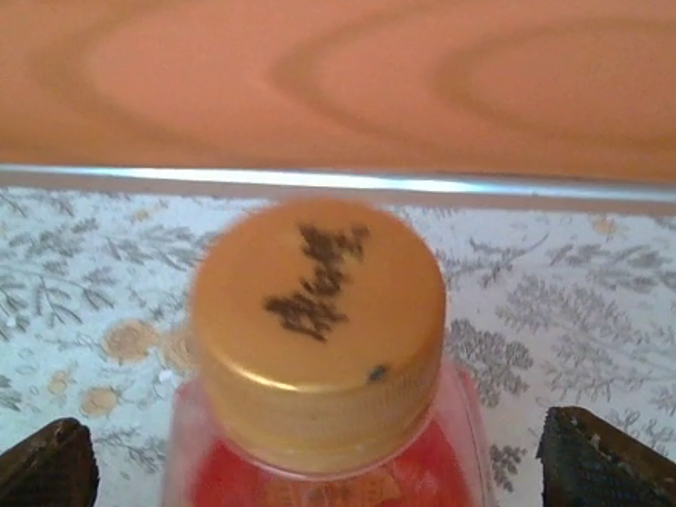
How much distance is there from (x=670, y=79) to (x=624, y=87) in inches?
1.02

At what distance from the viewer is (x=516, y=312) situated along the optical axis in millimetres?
338

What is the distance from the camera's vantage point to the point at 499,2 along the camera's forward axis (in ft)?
1.146

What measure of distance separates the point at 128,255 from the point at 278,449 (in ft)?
1.073

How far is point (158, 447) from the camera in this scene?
0.283m

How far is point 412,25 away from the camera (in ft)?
1.192

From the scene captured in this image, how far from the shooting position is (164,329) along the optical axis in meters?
0.332

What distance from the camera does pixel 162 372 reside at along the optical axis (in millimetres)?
312

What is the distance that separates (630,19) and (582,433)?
338mm

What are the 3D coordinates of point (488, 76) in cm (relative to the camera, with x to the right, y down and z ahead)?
(9.5, -11.3, 38.4)

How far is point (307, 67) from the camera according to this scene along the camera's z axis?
0.389 m

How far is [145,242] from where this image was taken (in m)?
0.378

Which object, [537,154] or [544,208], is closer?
[544,208]

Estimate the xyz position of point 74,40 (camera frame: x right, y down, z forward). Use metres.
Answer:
(-0.175, -0.142, 0.387)

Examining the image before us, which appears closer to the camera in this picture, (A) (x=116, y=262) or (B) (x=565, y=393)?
(B) (x=565, y=393)

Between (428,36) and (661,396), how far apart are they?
0.237 meters

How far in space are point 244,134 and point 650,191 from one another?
0.285 m

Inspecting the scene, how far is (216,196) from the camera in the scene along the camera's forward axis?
1.342 feet

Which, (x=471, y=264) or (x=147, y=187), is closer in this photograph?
(x=471, y=264)

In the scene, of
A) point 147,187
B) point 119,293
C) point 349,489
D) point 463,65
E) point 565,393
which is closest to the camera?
point 349,489

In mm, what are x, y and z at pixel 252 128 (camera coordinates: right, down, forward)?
(-62, -90, 427)

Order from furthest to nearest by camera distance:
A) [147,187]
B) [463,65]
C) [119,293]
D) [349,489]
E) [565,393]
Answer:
[147,187] > [463,65] > [119,293] > [565,393] > [349,489]

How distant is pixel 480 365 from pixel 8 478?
0.890ft
